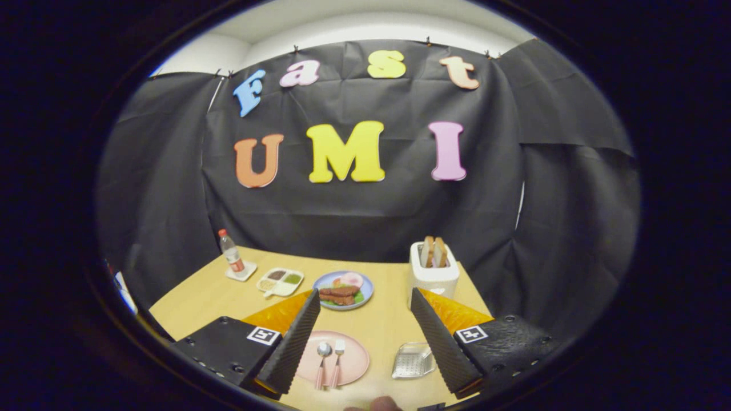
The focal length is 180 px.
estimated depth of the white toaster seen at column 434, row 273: 40.3 centimeters
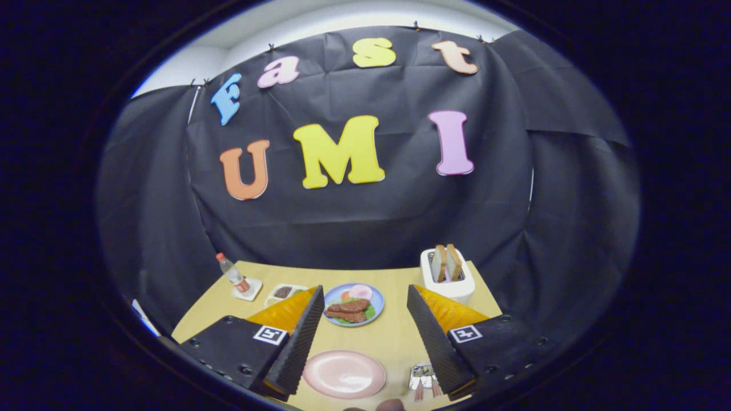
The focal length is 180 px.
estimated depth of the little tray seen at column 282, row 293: 53.5 centimeters
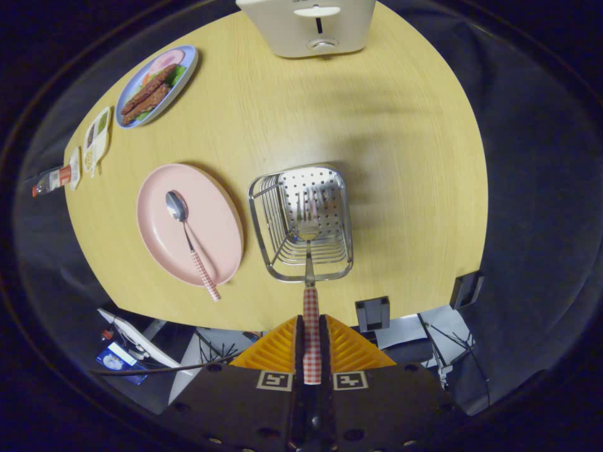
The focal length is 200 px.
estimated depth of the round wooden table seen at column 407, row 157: 20.8 centimeters
